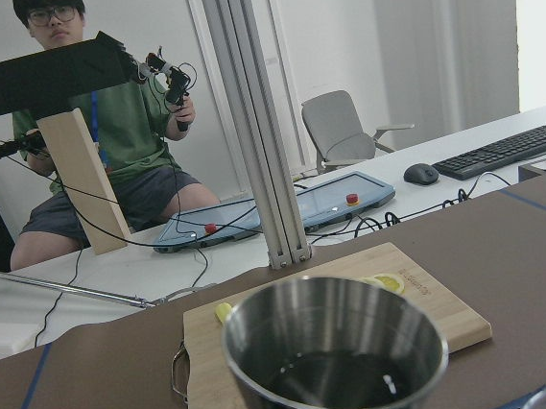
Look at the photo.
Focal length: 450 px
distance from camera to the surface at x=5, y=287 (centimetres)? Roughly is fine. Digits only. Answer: 123
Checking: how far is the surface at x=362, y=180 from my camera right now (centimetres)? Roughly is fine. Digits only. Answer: 124
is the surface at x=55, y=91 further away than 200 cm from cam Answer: Nope.
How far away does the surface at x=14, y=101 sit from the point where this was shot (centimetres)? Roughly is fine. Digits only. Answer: 113
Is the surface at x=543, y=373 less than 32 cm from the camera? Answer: Nope.
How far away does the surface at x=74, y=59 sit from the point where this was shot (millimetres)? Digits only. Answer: 1124
